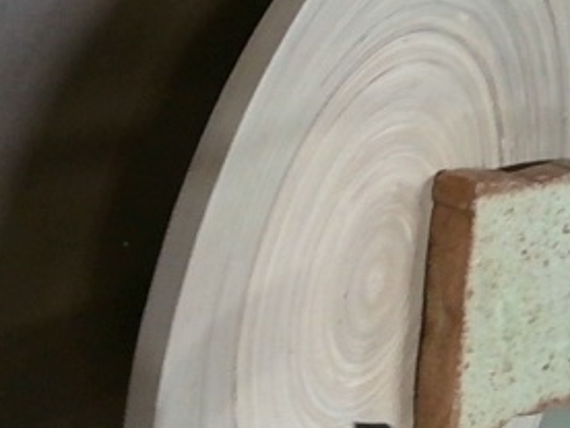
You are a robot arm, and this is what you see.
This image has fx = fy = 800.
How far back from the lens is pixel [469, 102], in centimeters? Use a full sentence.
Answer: Pixel [469, 102] appears at a camera distance of 31.5cm.
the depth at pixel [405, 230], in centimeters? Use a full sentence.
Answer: Measured from the camera, pixel [405, 230] is 31.0cm away.
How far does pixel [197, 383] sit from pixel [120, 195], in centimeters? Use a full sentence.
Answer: The straight-line distance between pixel [120, 195] and pixel [197, 383] is 4.9cm.
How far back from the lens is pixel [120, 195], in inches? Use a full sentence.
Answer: Along the camera's viewing axis, pixel [120, 195] is 7.7in out.
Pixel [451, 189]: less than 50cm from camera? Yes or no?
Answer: Yes.
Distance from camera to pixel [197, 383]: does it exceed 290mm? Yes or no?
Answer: No.
